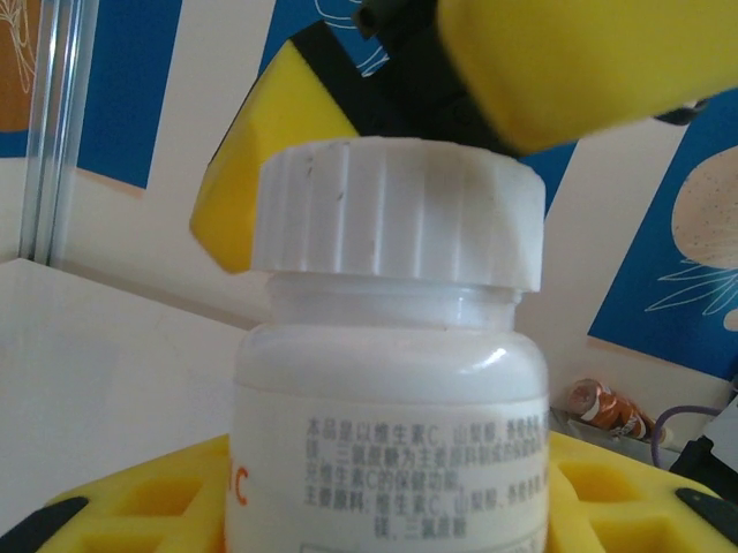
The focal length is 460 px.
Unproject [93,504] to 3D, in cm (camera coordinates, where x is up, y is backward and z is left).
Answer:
(-3.1, -6.1, 3.7)

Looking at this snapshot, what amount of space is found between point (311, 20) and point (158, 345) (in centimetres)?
43.5

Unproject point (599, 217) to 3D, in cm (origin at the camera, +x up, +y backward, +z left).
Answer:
(7.9, -60.9, -31.0)

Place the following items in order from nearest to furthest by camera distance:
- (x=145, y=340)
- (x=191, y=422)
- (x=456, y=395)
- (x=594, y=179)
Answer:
(x=456, y=395) < (x=191, y=422) < (x=145, y=340) < (x=594, y=179)

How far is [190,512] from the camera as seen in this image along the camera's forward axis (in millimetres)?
60

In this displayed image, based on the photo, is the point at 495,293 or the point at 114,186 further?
the point at 114,186

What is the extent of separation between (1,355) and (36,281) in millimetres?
172

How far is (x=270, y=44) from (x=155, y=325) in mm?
380

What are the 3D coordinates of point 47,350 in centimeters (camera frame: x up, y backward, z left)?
(-7.3, -43.6, 31.3)

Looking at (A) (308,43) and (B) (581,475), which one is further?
(A) (308,43)

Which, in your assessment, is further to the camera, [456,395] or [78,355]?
[78,355]

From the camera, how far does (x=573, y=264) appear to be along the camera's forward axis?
2.055 ft

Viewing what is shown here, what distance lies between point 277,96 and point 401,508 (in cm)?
10.0

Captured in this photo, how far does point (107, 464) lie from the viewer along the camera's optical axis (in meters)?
0.337

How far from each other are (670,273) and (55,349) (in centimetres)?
75.3

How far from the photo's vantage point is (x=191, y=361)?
498mm

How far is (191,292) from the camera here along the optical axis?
656 mm

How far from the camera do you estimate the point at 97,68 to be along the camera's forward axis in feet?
1.923

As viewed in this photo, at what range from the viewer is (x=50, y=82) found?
569 mm

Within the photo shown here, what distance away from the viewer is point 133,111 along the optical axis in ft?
1.964

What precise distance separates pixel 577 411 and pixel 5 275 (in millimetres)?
768

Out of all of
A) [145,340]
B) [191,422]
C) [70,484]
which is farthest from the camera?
[145,340]

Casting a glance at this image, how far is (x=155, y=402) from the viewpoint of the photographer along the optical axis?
41.7 centimetres
